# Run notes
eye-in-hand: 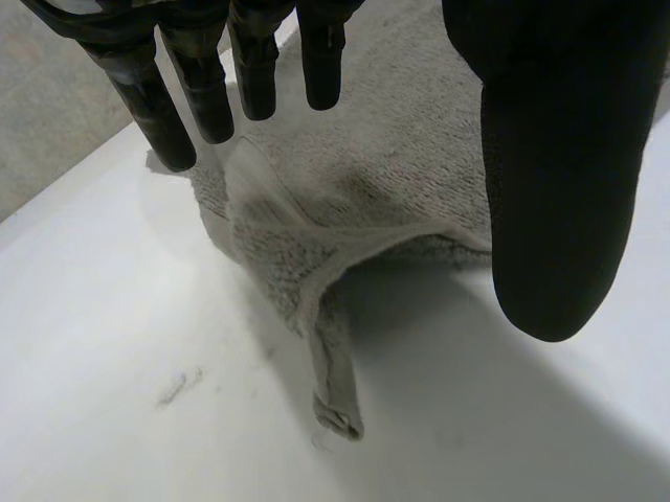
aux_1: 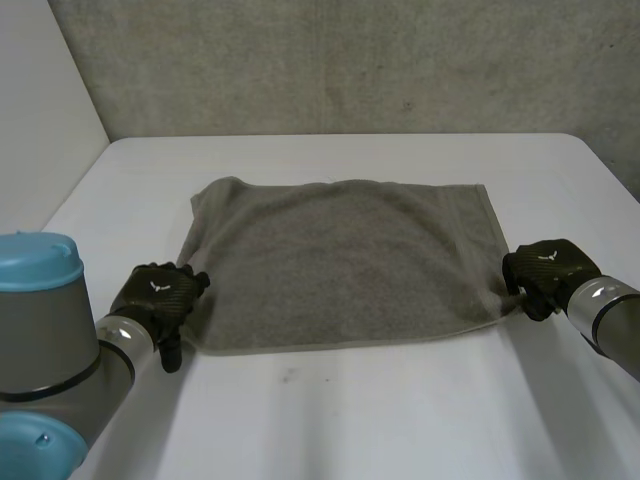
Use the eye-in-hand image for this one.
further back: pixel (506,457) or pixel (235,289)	Pixel (235,289)
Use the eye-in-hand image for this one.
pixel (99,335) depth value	26.3 cm
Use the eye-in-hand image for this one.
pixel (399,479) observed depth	12.8 cm
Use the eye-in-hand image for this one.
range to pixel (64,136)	60.8 cm
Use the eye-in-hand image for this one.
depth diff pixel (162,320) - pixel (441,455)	11.3 cm
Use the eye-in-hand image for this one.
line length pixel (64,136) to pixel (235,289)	55.4 cm
